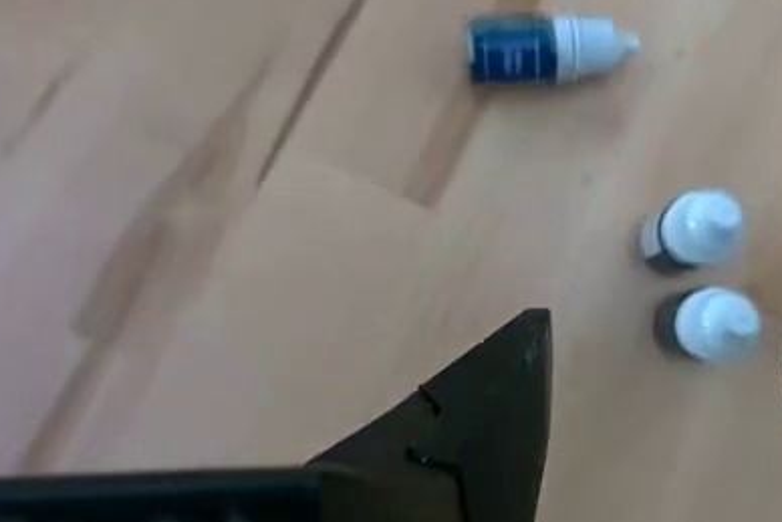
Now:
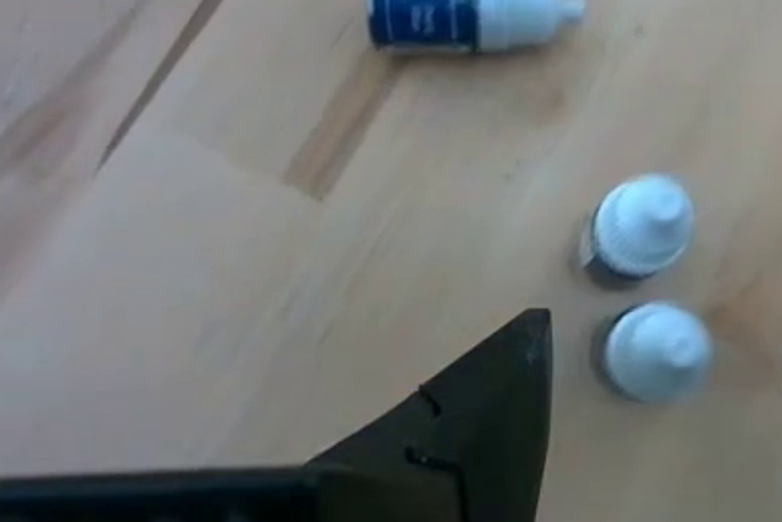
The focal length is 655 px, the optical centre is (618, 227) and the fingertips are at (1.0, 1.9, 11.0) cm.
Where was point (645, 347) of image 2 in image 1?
[713, 321]
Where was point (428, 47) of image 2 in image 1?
[515, 82]
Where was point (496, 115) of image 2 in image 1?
[570, 134]
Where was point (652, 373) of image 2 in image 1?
[720, 341]
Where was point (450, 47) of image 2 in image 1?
[532, 81]
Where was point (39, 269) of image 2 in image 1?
[217, 274]
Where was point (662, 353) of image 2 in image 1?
[727, 326]
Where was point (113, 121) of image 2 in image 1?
[262, 154]
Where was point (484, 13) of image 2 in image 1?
[561, 54]
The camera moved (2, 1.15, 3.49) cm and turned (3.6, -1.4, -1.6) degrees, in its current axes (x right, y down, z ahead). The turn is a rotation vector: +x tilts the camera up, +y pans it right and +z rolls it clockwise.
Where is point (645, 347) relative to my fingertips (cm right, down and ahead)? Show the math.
Same point in image 1: (713, 321)
Lens distortion: small
Corrected for the turn = (713, 321) rotated by (-3.6, 1.4, 1.6) degrees = (727, 367)
Shift in x = 727 - 645 = 82 px
Pixels from centre = 727 - 618 = 109 px
Depth = (focal length · move right - pixels from centre · move ahead) / shift = (655 · 2 - 109 · 3.49) / 82 = (1310 - 380.41) / 82 = 929.59 / 82 = 11.3 cm
Right of the camera = (x - centre x) · depth / focal length = (645 - 618) · 11.3 / 655 = 0.5 cm
Down from the camera = (y - centre y) · depth / focal length = (347 - 227) · 11.3 / 655 = 2.1 cm
From the fingertips = (right, down, depth) - fingertips = (0.5, 2.1, 11.3) - (1.0, 1.9, 11.0) = (-0.5, 0.2, 0.3) cm
Between the fingers? yes
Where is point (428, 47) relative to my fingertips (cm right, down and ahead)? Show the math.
Same point in image 1: (515, 82)
Lens distortion: small
Corrected for the turn = (515, 82) rotated by (-3.6, 1.4, 1.6) degrees = (536, 123)
Shift in x = 536 - 428 = 108 px
Pixels from centre = 536 - 618 = -82 px
Depth = (focal length · move right - pixels from centre · move ahead) / shift = (655 · 2 - (-82) · 3.49) / 108 = (1310 - (-286.18)) / 108 = 1596.18 / 108 = 14.8 cm
Right of the camera = (x - centre x) · depth / focal length = (428 - 618) · 14.8 / 655 = -4.3 cm
Down from the camera = (y - centre y) · depth / focal length = (47 - 227) · 14.8 / 655 = -4.1 cm
From the fingertips = (right, down, depth) - fingertips = (-4.3, -4.1, 14.8) - (1.0, 1.9, 11.0) = (-5.3, -6.0, 3.8) cm
Between the fingers? no
